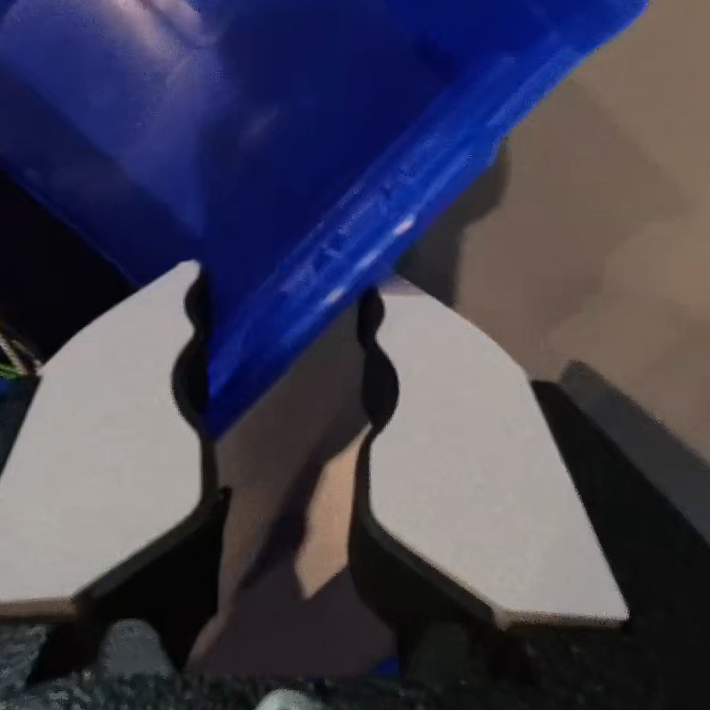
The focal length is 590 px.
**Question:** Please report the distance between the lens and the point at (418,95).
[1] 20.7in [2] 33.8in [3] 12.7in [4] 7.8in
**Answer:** [4]

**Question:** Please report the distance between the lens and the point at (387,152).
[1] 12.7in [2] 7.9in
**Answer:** [2]

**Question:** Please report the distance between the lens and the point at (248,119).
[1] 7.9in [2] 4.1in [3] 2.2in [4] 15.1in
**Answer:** [1]

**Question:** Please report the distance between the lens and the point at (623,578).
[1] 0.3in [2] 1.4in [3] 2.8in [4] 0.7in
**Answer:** [3]

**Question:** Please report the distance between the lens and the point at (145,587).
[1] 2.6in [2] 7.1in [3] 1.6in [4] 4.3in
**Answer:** [1]

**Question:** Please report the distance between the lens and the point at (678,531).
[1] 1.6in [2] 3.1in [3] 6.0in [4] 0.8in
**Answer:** [2]

